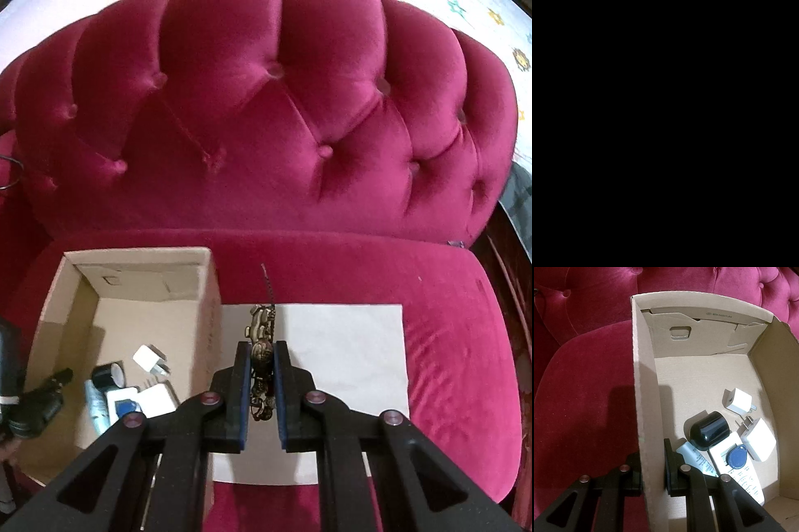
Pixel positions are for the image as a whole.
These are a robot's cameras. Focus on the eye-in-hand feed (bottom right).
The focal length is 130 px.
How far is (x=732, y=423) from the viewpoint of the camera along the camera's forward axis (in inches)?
6.74

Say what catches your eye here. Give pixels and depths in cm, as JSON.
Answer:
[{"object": "white plug adapter", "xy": [760, 440], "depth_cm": 13.7}, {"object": "pale tube", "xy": [698, 459], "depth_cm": 13.4}, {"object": "white charger cube", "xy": [737, 400], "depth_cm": 15.6}, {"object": "white remote", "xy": [743, 472], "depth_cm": 12.8}, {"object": "blue key fob", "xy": [736, 456], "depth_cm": 13.5}, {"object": "open cardboard box", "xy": [646, 394], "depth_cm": 7.9}]

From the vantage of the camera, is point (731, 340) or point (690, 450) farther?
point (731, 340)

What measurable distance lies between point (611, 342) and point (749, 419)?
293 mm

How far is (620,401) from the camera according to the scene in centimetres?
18.2

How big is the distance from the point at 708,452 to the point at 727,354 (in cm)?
17.6

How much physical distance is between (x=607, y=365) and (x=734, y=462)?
0.813 ft

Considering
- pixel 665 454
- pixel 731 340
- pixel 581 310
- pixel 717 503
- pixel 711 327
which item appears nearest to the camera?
pixel 717 503

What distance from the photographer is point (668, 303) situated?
0.397ft

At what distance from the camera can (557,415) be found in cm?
17.1

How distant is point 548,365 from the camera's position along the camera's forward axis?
0.748 ft

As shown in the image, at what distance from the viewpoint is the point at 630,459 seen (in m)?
0.084

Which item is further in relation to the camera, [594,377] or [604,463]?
[594,377]

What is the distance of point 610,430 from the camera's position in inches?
6.46

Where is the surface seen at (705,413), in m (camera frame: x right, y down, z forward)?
(0.054, 0.019, 0.176)

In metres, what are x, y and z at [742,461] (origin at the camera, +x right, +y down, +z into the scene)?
(0.098, 0.074, 0.132)

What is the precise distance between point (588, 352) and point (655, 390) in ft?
0.738

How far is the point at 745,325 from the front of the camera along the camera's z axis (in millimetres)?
152
